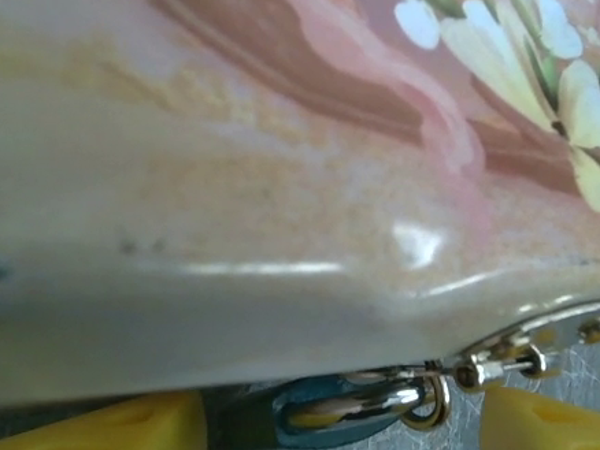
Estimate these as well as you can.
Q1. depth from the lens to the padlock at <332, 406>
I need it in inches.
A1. 2.8 in.

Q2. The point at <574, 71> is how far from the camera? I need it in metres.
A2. It's 0.059 m away.

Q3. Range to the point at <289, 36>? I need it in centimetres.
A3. Depth: 3.8 cm.

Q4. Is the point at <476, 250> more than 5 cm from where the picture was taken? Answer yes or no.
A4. no

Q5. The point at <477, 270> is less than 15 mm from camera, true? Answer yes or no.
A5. no

